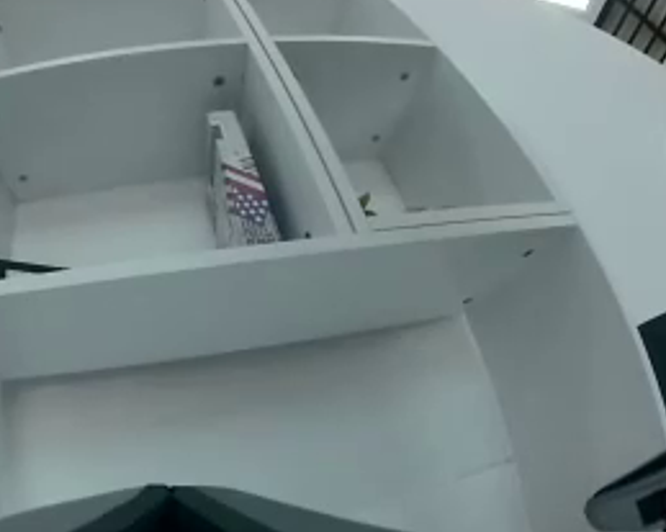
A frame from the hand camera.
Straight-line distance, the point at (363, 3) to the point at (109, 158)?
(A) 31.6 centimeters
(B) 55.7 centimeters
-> B
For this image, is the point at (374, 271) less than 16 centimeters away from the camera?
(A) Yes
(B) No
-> B
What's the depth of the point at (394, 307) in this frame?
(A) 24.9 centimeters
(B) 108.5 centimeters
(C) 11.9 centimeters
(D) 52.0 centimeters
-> D
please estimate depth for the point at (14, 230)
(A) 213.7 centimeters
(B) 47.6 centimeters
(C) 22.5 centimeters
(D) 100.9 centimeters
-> B
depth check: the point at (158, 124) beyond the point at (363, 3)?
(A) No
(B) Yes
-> A
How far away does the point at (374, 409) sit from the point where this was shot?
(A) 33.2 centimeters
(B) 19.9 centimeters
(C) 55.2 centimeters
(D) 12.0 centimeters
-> C
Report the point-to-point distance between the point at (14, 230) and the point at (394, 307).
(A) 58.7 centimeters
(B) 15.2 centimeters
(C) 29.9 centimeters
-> A
